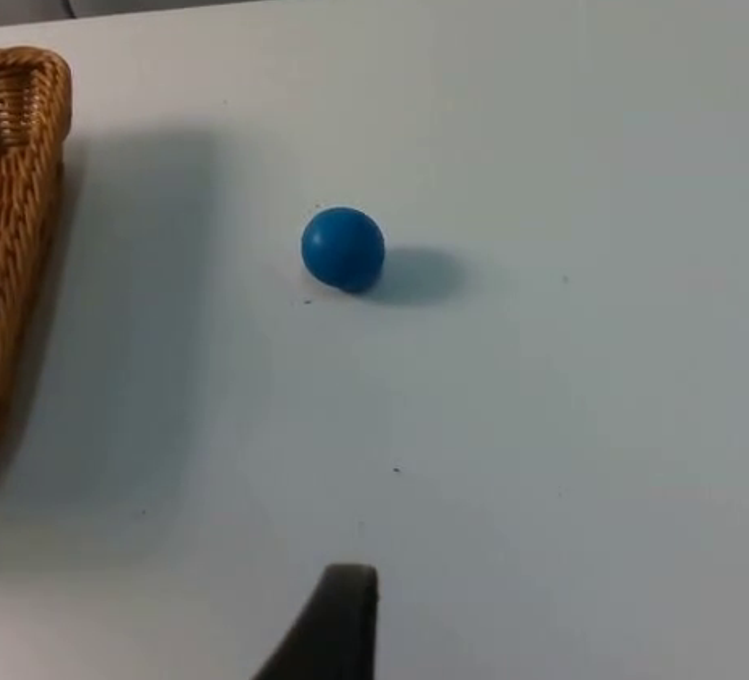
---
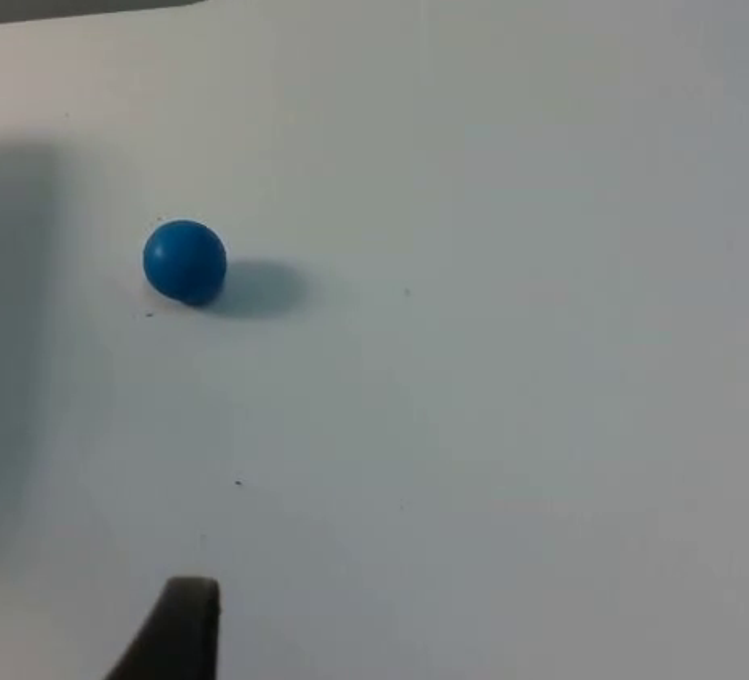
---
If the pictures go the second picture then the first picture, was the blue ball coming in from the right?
No
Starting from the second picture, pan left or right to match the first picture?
Left
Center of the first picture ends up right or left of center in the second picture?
Left
